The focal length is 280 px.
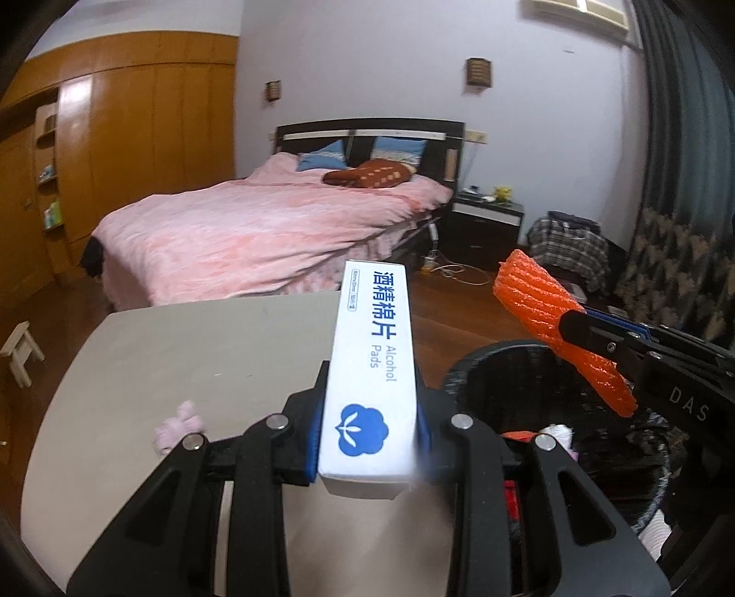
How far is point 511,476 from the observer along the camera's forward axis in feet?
0.204

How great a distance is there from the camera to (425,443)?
0.244ft

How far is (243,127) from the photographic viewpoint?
2.839 metres

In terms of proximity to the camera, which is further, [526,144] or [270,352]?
[526,144]

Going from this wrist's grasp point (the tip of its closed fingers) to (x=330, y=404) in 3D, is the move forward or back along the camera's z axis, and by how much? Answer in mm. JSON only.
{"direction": "back", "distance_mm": 43}

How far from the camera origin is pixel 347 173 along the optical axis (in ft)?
5.379

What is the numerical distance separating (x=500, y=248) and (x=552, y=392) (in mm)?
1605

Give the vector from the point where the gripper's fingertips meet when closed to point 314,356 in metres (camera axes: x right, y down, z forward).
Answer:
(-0.075, 0.040, 0.244)

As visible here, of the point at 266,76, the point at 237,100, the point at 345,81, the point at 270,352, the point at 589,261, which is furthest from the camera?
the point at 237,100

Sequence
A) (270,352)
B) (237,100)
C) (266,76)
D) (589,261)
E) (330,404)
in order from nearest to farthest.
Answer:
(330,404), (270,352), (589,261), (266,76), (237,100)

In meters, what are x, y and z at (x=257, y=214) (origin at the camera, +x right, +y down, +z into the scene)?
(-0.416, -0.325, 0.957)

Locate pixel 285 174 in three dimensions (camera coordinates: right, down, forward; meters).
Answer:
(-0.708, -1.068, 2.137)

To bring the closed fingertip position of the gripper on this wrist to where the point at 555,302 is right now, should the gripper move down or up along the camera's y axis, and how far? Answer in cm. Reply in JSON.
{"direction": "up", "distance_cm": 3.4}

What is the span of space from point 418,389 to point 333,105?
2.885m

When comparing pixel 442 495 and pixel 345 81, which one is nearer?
pixel 442 495

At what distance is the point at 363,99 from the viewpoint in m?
2.075

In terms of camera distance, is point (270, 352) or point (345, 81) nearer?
point (270, 352)

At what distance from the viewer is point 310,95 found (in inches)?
89.56

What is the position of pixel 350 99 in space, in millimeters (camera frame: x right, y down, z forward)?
(-175, -1872, 2127)

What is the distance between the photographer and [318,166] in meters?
2.157

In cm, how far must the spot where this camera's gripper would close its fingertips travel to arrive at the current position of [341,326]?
3.3

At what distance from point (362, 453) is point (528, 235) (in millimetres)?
2198

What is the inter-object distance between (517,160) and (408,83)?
1.102 metres

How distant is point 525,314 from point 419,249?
1585 mm

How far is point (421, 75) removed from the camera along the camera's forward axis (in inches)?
68.87

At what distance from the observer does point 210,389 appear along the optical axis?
30.6cm
